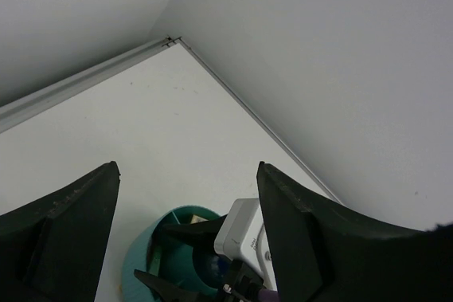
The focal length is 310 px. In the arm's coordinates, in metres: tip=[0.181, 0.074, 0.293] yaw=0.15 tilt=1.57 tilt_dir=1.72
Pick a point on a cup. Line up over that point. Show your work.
Cup: at (139, 298)
Spot straight below the gripper: (40, 295)
Offset right in the picture ≈ 0.093 m
Offset up in the picture ≈ -0.003 m
Picture right, in the arm's axes = (cos(yaw), sin(yaw)) = (cos(0.15), sin(0.15)) = (0.989, 0.149)
Picture up, in the arm's axes = (-sin(yaw), cos(yaw)) = (-0.149, 0.989)
Move = offset right * picture right + offset up * picture up = 0.093 * (0.989, 0.149) + (-0.003) * (-0.149, 0.989) = (0.092, 0.011) m
New position = tip + move = (0.181, 0.074) + (0.092, 0.011) = (0.273, 0.085) m
Distance to move = sqrt(0.092^2 + 0.011^2) = 0.093 m
Lined up before the move (within 0.02 m)? 0.093 >= 0.02, so no
